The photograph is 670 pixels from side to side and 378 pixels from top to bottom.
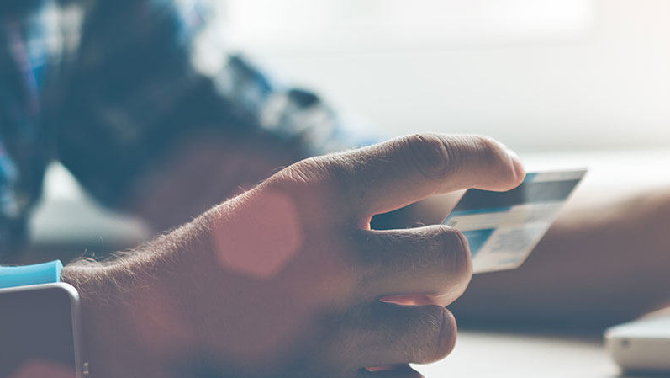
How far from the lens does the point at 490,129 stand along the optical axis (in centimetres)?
147

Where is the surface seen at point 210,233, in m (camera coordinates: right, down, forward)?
(-0.06, 0.02, 0.52)

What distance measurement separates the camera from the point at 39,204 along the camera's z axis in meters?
1.34

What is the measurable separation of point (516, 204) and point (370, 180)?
0.31 ft

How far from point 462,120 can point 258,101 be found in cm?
45

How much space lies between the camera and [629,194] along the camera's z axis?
0.86 meters

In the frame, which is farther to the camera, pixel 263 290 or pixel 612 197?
pixel 612 197

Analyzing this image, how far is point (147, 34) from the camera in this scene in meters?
1.14

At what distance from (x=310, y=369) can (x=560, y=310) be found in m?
0.39

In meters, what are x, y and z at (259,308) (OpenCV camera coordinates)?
(-0.03, 0.05, 0.50)

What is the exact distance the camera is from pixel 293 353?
502 millimetres

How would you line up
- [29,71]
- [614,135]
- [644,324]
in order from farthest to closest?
[614,135], [29,71], [644,324]

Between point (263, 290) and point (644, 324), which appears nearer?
point (263, 290)

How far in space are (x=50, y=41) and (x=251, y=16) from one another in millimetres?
641

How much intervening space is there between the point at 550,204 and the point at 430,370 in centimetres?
17

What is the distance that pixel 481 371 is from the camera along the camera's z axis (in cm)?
68

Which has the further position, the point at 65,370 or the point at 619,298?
the point at 619,298

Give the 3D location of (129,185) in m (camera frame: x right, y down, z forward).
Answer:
(-0.21, 0.00, 1.15)

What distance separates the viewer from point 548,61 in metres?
1.42

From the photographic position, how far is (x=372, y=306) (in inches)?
20.0

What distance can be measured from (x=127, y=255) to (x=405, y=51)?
100 cm

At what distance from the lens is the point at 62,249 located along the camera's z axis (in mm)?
1399

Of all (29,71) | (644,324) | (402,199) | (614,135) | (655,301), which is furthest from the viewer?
(614,135)
